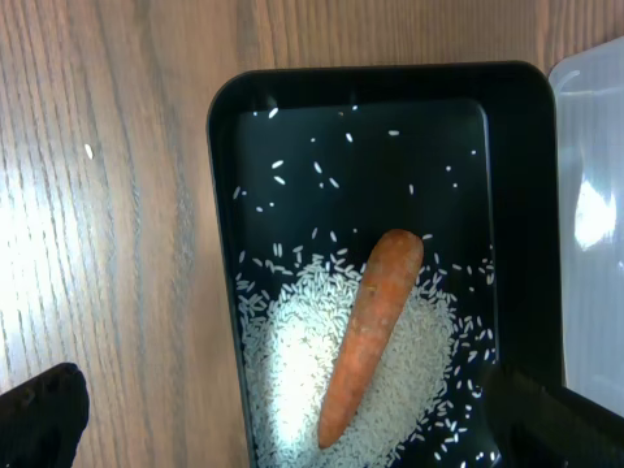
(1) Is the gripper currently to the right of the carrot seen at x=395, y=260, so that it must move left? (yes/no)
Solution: No
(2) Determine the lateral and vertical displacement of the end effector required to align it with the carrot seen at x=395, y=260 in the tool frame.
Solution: To line the gripper up with the carrot seen at x=395, y=260 in its own frame, it should move 6.1 centimetres to the right and 3.8 centimetres down.
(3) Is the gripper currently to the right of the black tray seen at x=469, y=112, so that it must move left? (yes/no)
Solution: No
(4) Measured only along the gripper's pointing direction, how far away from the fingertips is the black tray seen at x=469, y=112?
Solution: I'd say 19.2 centimetres.
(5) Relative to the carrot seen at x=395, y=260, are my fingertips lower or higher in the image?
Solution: In the image, the fingertips appear lower than the carrot seen at x=395, y=260.
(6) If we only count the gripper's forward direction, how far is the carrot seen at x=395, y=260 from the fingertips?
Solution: Something like 12.3 centimetres.
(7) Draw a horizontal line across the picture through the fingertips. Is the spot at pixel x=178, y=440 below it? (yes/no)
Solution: Yes.
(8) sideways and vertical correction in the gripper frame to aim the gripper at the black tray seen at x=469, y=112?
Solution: The gripper should go 11.6 centimetres to the right and 2.6 centimetres up.
